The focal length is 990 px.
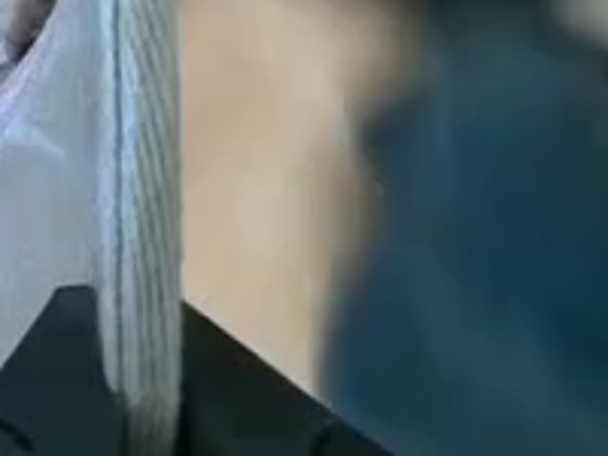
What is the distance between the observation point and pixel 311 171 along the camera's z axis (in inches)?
20.49

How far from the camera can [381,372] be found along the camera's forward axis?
1.410 ft

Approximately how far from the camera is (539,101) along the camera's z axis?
1.552ft

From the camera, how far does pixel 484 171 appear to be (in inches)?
18.16

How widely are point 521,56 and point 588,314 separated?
12.1 cm

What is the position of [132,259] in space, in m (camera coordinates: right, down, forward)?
(-0.015, 0.003, 0.086)

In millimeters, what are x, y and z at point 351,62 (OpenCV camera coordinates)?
(24, -95, 579)

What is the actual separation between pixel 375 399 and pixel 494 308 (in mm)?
63

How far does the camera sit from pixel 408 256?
1.486 feet

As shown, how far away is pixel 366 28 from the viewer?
1.983 ft

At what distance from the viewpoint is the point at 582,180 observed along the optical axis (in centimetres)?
46.3

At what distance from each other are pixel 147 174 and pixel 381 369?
0.352m

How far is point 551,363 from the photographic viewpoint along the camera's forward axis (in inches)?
17.17

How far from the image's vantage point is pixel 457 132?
0.470m

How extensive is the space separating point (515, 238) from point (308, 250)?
0.094 metres

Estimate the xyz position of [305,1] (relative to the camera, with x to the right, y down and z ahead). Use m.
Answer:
(0.000, -0.133, 0.591)

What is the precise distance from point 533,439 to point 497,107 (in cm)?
14.5
